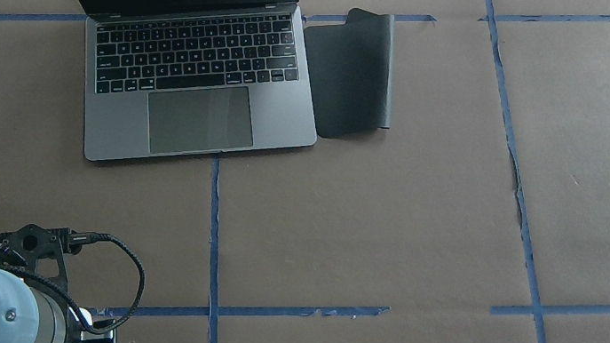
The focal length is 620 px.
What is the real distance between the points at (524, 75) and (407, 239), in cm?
29.0
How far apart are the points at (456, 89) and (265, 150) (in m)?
0.283
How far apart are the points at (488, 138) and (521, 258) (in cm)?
15.7
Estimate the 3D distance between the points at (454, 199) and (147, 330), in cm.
42.0
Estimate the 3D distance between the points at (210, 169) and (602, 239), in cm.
50.8
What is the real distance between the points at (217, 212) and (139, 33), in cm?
27.8
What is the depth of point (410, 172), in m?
0.820
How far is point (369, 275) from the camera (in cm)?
77.4
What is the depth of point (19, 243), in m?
0.599
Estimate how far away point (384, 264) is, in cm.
78.1
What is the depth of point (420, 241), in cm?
78.8
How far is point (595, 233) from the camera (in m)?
0.794
